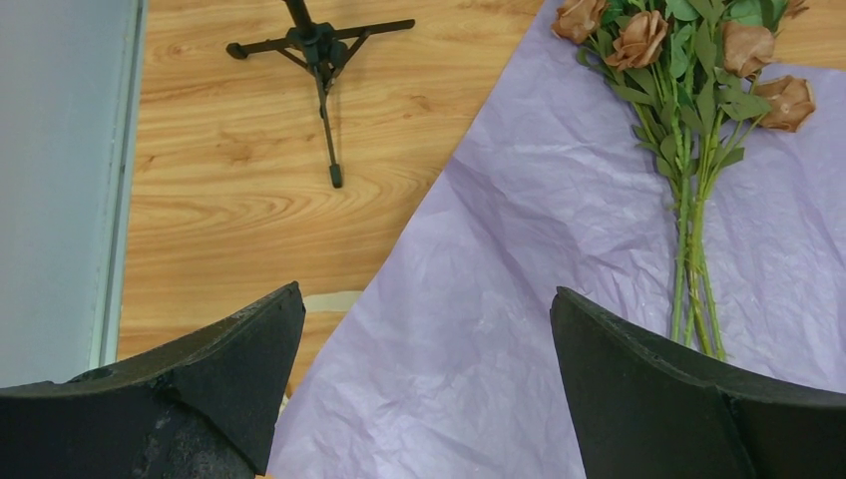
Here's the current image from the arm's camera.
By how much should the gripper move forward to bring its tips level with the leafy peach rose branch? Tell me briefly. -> About 27.4 centimetres, forward only.
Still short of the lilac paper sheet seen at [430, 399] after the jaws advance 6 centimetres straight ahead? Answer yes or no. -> No
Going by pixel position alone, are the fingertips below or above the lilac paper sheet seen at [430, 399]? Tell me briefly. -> The fingertips appear above the lilac paper sheet seen at [430, 399] in the camera image.
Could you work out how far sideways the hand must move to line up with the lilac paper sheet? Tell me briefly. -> Looks like 0.1 centimetres right.
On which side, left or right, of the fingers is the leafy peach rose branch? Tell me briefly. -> Pretty sure it's right.
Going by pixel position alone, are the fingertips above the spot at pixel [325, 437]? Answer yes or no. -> Yes.
